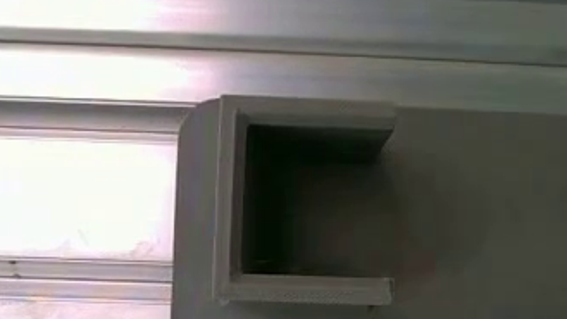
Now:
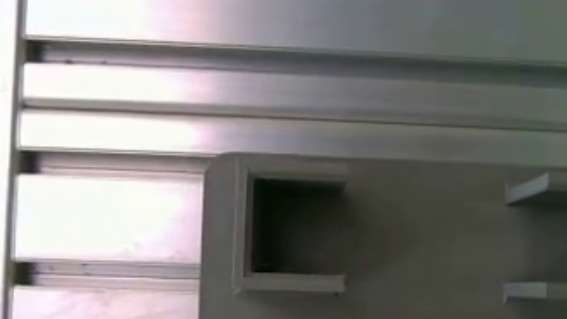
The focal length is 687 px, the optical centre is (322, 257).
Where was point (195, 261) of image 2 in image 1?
[167, 257]
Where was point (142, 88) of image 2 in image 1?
[92, 10]
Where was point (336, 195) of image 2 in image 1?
[372, 160]
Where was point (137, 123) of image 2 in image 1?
[84, 59]
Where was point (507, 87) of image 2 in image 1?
out of view
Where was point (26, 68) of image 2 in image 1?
out of view
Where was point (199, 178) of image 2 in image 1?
[172, 137]
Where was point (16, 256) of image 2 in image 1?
out of view
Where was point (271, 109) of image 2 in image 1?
[277, 40]
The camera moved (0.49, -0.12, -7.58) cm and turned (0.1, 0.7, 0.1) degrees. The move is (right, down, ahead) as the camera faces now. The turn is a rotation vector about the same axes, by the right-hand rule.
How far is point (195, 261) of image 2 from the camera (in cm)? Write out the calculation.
Match in image 1: (167, 257)
Lens distortion: small
Corrected for the turn = (167, 257) rotated by (-0.1, -0.7, -0.1) degrees = (158, 258)
Parallax in x = 158 − 195 = -37 px
Pixels from centre = 158 − 322 = -164 px
Depth = (focal length × move right − pixels from centre × move ahead) ÷ parallax = (687 × 0.49 − (-164) × (-7.58)) ÷ (-37) = (336.63 − 1243.12) ÷ (-37) = -906.49 ÷ (-37) = 24.5 cm
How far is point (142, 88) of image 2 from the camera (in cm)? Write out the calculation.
Match in image 1: (92, 10)
Lens distortion: small
Corrected for the turn = (92, 10) rotated by (-0.1, -0.7, -0.1) degrees = (82, 11)
Parallax in y = 11 − 88 = -77 px
Pixels from centre = 11 − 257 = -246 px
Depth = (focal length × move down − pixels from centre × move ahead) ÷ parallax = (687 × (-0.12) − (-246) × (-7.58)) ÷ (-77) = (-82.44 − 1864.68) ÷ (-77) = -1947.12 ÷ (-77) = 25.3 cm
